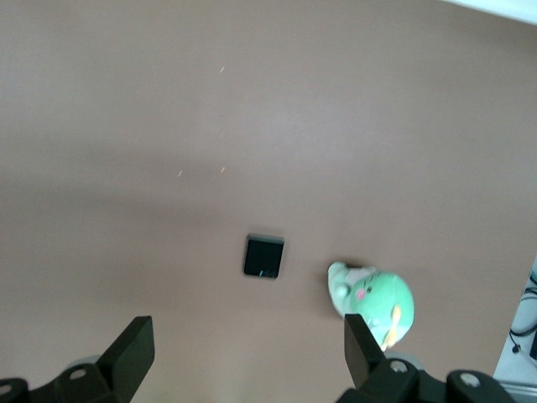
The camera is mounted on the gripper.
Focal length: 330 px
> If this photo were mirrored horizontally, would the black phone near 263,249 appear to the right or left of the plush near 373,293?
Right
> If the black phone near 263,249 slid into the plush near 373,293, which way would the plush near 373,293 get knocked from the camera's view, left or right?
Right
